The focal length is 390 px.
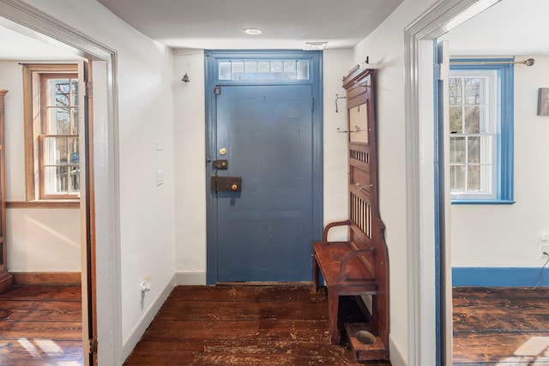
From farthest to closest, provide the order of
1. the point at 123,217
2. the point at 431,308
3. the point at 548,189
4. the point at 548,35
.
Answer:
1. the point at 548,189
2. the point at 548,35
3. the point at 123,217
4. the point at 431,308

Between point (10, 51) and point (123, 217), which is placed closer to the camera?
point (123, 217)

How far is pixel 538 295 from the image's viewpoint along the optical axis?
143 inches

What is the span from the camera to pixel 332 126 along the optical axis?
380 centimetres

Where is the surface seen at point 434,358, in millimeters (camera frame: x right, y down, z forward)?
(891, 979, 2180)

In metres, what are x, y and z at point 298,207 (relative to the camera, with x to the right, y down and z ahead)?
(0.24, 0.24, 3.87)

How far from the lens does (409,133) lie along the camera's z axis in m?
2.22

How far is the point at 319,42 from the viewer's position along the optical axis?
3391mm

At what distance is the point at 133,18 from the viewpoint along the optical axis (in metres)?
2.60

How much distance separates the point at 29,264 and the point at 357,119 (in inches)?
138

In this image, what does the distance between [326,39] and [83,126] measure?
2040 millimetres

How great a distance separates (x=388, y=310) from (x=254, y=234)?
1.61 meters

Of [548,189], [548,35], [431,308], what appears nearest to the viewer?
[431,308]

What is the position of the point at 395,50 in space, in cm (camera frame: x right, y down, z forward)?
(77, -85, 250)

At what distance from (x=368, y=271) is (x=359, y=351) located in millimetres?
586

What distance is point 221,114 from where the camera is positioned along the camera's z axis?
3.81 m

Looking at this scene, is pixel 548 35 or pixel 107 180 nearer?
pixel 107 180

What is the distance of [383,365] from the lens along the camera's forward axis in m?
2.55

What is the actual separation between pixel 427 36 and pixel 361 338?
2017mm

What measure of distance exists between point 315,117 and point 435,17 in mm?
1972

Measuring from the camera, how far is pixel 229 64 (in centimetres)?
382

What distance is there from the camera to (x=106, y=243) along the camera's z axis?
2.36 m

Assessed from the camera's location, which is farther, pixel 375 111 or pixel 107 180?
pixel 375 111
